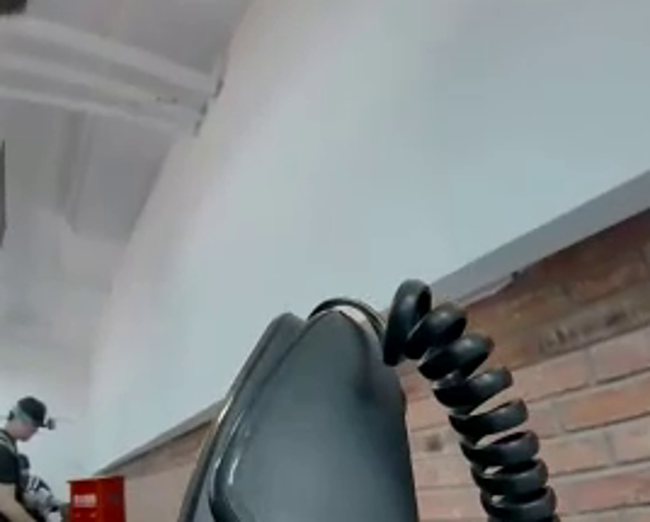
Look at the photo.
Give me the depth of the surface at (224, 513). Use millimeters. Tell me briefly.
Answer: The depth of the surface at (224, 513) is 63 mm.
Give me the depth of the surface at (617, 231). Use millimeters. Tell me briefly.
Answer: The depth of the surface at (617, 231) is 493 mm.
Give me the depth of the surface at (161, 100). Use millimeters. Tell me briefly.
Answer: The depth of the surface at (161, 100) is 1651 mm.
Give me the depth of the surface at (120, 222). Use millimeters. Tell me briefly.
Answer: The depth of the surface at (120, 222) is 2550 mm.
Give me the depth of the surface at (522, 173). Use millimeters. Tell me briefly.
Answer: The depth of the surface at (522, 173) is 498 mm.
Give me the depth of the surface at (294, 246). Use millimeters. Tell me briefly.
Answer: The depth of the surface at (294, 246) is 880 mm.
